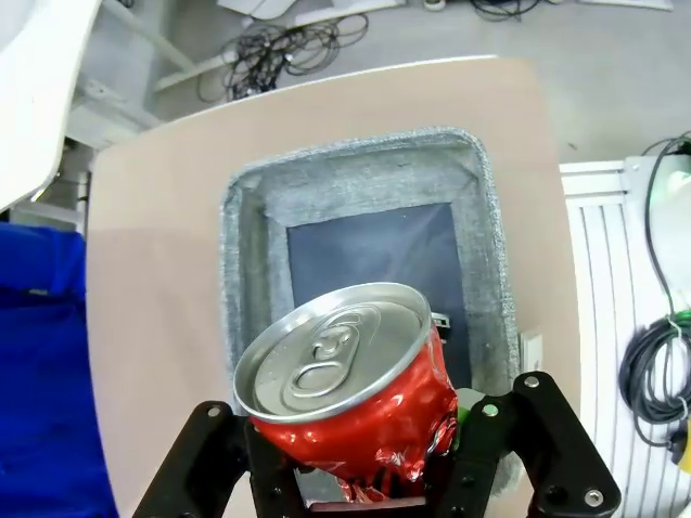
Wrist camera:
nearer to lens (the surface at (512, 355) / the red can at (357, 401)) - the red can at (357, 401)
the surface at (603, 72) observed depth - 105.1 centimetres
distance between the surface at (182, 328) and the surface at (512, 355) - 34.0 centimetres
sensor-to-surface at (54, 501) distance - 36.0 centimetres
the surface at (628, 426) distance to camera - 38.7 centimetres
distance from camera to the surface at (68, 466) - 39.6 centimetres
